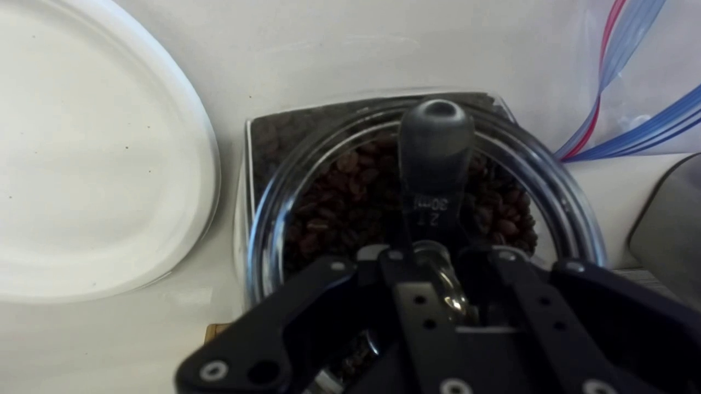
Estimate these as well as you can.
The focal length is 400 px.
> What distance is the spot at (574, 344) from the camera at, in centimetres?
About 8.1 cm.
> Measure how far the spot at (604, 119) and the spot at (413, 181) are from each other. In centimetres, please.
About 22.1 cm.
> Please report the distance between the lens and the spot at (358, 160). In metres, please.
About 0.187 m.
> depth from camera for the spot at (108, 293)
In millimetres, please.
About 288 mm.
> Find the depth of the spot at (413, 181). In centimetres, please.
About 16.7 cm.
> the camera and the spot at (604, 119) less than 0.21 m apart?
No.
